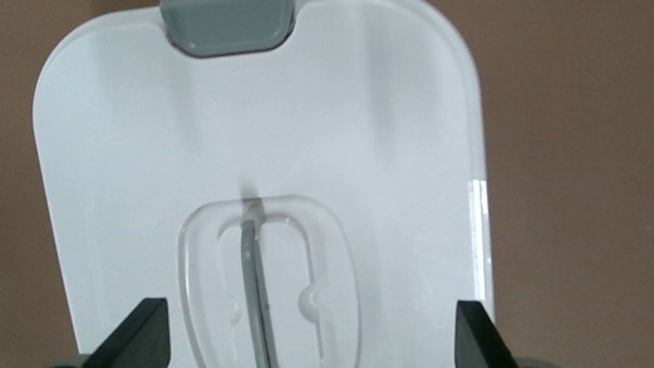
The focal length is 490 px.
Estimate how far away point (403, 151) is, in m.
0.241
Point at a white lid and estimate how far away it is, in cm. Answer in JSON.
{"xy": [348, 124], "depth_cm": 24.0}
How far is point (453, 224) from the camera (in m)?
0.246
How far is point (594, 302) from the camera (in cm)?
40.9
